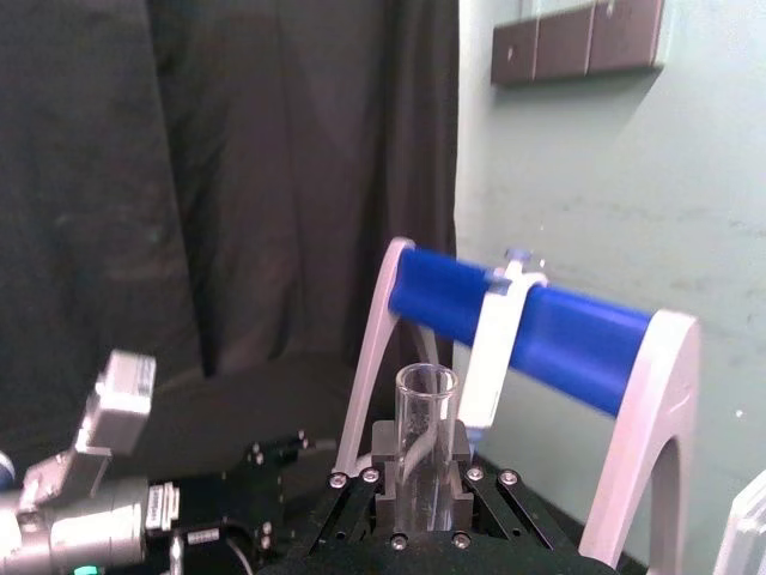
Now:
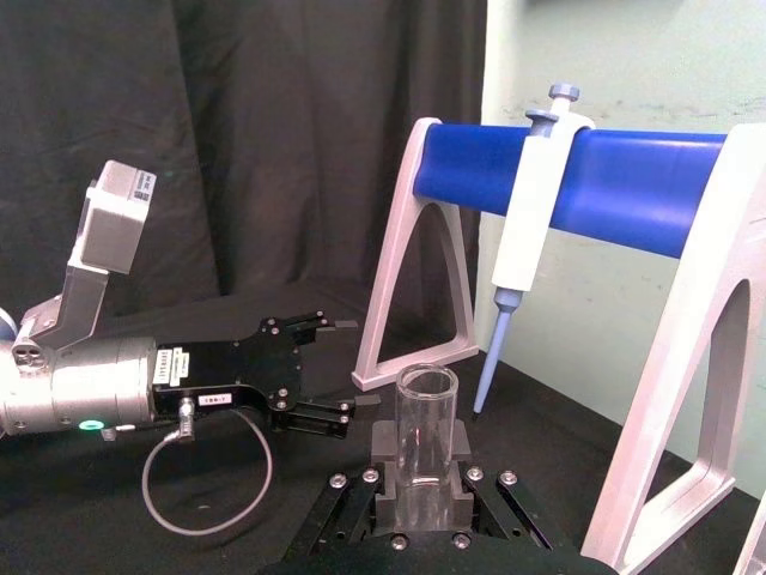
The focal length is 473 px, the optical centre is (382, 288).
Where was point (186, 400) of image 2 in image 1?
[176, 540]
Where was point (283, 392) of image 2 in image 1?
[267, 527]
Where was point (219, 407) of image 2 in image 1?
[207, 543]
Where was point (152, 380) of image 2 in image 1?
[145, 523]
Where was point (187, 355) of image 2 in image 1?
[177, 491]
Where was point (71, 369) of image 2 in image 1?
[68, 521]
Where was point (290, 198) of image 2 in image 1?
[273, 280]
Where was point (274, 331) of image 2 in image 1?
[259, 459]
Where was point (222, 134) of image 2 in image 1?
[208, 226]
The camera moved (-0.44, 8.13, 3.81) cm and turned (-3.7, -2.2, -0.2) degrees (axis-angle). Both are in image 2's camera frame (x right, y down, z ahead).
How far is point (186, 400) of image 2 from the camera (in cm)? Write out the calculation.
Match in image 1: (176, 540)
Lens distortion: small
Without the rotation = (176, 540) rotated by (3.7, 2.2, 0.2) degrees = (202, 498)
Shift in y = 498 - 400 = 98 px
Pixels from centre = 498 - 288 = 210 px
Depth = (focal length × move down - pixels from centre × move ahead) / shift = (473 × 8.13 - 210 × 3.81) / 98 = (3845.49 - 800.1) / 98 = 3045.39 / 98 = 31.1 cm
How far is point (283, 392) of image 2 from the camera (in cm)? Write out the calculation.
Match in image 1: (267, 527)
Lens distortion: small
Without the rotation = (267, 527) rotated by (3.7, 2.2, 0.2) degrees = (288, 488)
Shift in y = 488 - 392 = 96 px
Pixels from centre = 488 - 288 = 200 px
Depth = (focal length × move down - pixels from centre × move ahead) / shift = (473 × 8.13 - 200 × 3.81) / 96 = (3845.49 - 762) / 96 = 3083.49 / 96 = 32.1 cm
